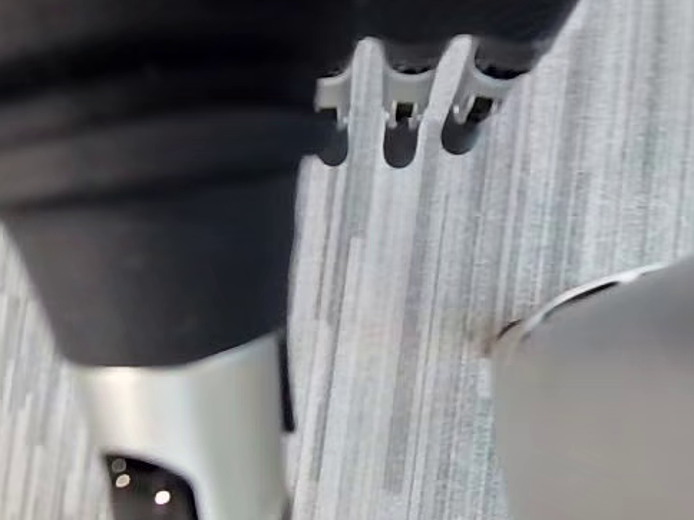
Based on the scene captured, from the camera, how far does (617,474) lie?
129 millimetres

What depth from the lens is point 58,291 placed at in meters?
0.074

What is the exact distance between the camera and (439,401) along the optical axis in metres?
0.536

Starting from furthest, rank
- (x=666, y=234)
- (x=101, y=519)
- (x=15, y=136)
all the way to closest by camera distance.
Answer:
(x=101, y=519)
(x=666, y=234)
(x=15, y=136)

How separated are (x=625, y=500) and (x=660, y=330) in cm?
5.2

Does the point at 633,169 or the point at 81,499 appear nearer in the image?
the point at 633,169

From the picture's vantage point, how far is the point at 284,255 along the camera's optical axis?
7.5 centimetres

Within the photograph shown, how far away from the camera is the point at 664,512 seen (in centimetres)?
10.6

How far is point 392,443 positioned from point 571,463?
16.81 inches

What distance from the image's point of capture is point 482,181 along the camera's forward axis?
54.6 centimetres

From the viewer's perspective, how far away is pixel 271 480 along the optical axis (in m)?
0.088

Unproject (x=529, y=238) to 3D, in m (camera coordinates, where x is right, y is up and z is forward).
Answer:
(0.217, 0.026, 0.519)

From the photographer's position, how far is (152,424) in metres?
0.075

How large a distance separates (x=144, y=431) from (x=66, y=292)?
0.091 ft

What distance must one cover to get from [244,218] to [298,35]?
0.027 m

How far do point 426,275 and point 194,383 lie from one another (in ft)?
1.634

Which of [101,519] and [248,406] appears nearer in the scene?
[248,406]

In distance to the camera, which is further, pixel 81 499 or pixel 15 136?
pixel 81 499

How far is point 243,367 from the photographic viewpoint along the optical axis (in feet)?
0.259

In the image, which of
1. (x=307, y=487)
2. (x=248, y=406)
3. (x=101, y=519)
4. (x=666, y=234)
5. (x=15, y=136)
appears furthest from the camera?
(x=101, y=519)

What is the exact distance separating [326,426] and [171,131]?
58.4 cm

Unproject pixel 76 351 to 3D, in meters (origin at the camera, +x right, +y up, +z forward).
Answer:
(-0.048, -0.016, 0.075)

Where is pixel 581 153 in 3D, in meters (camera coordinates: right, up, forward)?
(0.271, 0.123, 0.507)
